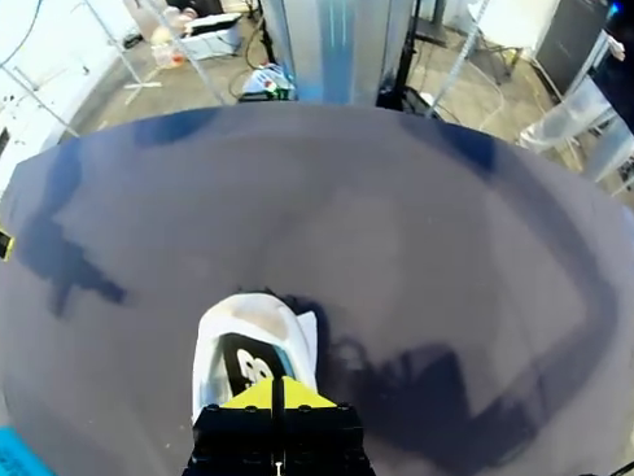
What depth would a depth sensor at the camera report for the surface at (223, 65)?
Roughly 156.7 cm.
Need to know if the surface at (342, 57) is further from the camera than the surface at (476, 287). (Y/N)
Y.
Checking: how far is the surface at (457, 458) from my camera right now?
Roughly 19.4 cm.
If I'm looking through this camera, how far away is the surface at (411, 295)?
Roughly 26.0 cm.
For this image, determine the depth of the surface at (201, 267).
Roughly 27.3 cm.
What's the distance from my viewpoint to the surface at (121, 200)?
Roughly 31.1 cm.
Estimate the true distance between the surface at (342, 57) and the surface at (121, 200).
Roughly 53.7 cm.
